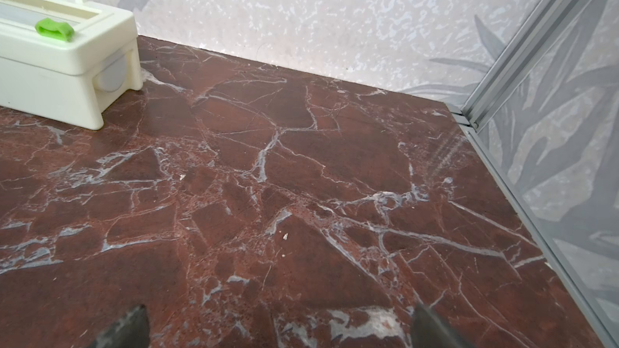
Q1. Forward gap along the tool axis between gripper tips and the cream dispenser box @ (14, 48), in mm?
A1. 151 mm

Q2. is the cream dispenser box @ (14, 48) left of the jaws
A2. Yes

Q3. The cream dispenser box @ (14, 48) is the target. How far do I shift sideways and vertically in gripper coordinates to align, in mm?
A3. 203 mm to the left, 74 mm up

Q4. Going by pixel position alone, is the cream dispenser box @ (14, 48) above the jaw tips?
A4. Yes

